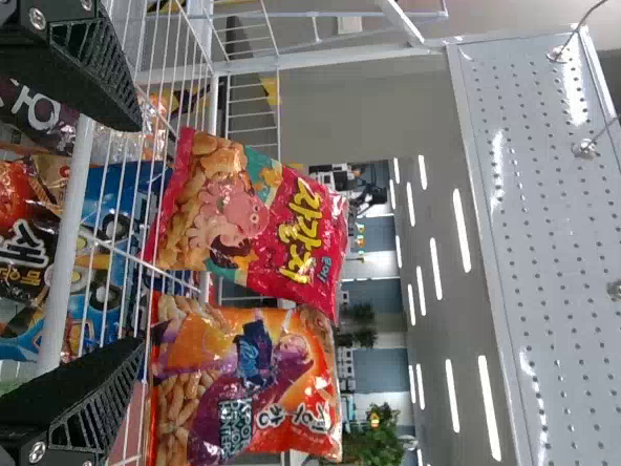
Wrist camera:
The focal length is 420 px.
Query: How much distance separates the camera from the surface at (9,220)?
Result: 40.0 cm.
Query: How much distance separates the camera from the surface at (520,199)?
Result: 50.3 cm.
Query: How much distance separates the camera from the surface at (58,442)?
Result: 11.0 cm.
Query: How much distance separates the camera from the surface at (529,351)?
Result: 45.0 cm.
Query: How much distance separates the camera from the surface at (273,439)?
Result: 40.0 cm.
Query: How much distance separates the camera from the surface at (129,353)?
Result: 15.0 cm.
